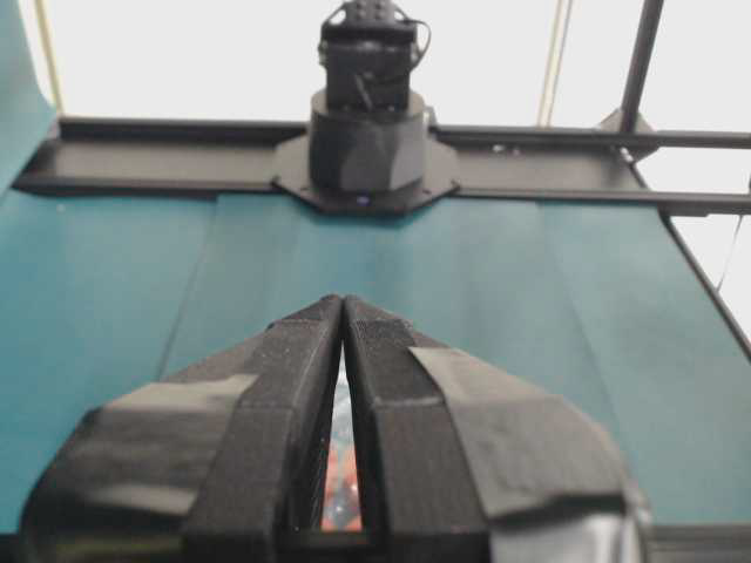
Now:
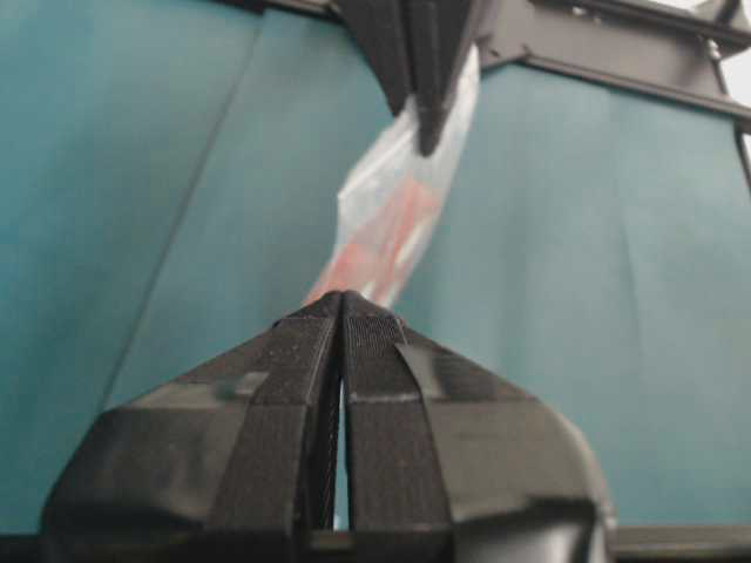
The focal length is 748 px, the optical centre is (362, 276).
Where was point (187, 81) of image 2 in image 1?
[154, 261]
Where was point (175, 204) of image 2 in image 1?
[153, 360]
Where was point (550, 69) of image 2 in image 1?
[481, 195]
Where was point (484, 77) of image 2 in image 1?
[421, 212]
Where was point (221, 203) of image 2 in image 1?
[195, 351]
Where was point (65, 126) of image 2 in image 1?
[46, 314]
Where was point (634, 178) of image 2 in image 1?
[574, 266]
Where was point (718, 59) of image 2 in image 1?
[632, 161]
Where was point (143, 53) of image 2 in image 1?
[113, 246]
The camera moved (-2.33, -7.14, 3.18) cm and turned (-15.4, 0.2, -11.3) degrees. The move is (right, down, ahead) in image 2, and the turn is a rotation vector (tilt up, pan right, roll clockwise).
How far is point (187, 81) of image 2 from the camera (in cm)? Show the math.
In image 1: (154, 261)
Lens distortion: small
Without the rotation = (154, 261) rotated by (15.4, -0.2, 11.3) degrees = (168, 11)
Shift in y = 11 - 81 = -70 px
Pixels from centre = 11 - 276 = -265 px
Depth = (focal length × move down - pixels from centre × move ahead) / shift = (748 × (-7.14) - (-265) × 3.18) / (-70) = (-5340.72 - (-842.7)) / (-70) = -4498.02 / (-70) = 64.3 cm
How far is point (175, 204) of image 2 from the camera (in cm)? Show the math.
In image 1: (153, 360)
Lens distortion: small
Without the rotation = (153, 360) rotated by (15.4, -0.2, 11.3) degrees = (155, 115)
Shift in y = 115 - 204 = -89 px
Pixels from centre = 115 - 276 = -161 px
Depth = (focal length × move down - pixels from centre × move ahead) / shift = (748 × (-7.14) - (-161) × 3.18) / (-89) = (-5340.72 - (-511.98)) / (-89) = -4828.74 / (-89) = 54.3 cm
